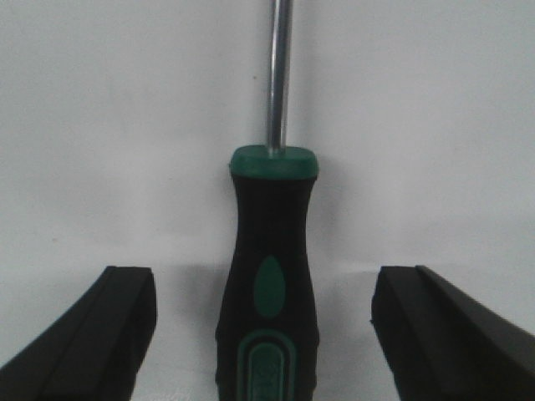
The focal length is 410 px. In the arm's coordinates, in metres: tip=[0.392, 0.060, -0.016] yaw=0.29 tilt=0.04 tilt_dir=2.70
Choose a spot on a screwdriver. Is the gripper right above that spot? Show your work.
Screwdriver: pixel (266, 333)
Going straight down, the gripper lands at: (267, 291)
Gap right in the image ≈ 0.000 m
Gap up in the image ≈ -0.009 m
Image right, in the arm's axes = (cos(yaw), sin(yaw)) = (cos(0.29), sin(0.29)) = (0.958, 0.286)
Image up, in the arm's axes = (-sin(yaw), cos(yaw)) = (-0.286, 0.958)
Move = gap right × image right + gap up × image up = 0.000 × (0.958, 0.286) + (-0.009) × (-0.286, 0.958) = (0.003, -0.009) m
Target = tip + move = (0.392, 0.060) + (0.003, -0.009) = (0.395, 0.051) m
Length of the move = √(0.003² + (-0.009)²) = 0.009 m
Lined up (within 0.02 m)? 0.009 < 0.02, so yes
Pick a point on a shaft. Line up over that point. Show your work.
Shaft: pixel (281, 32)
Going straight down, the gripper lands at: (267, 291)
Gap right in the image ≈ 0.002 m
Gap up in the image ≈ 0.072 m
Image right, in the arm's axes = (cos(yaw), sin(yaw)) = (cos(0.29), sin(0.29)) = (0.958, 0.286)
Image up, in the arm's axes = (-sin(yaw), cos(yaw)) = (-0.286, 0.958)
Move = gap right × image right + gap up × image up = 0.002 × (0.958, 0.286) + 0.072 × (-0.286, 0.958) = (-0.019, 0.070) m
Target = tip + move = (0.392, 0.060) + (-0.019, 0.070) = (0.373, 0.130) m
Length of the move = √((-0.019)² + 0.070²) = 0.073 m
Already lined up (within 0.02 m)? 0.073 ≥ 0.02, so no
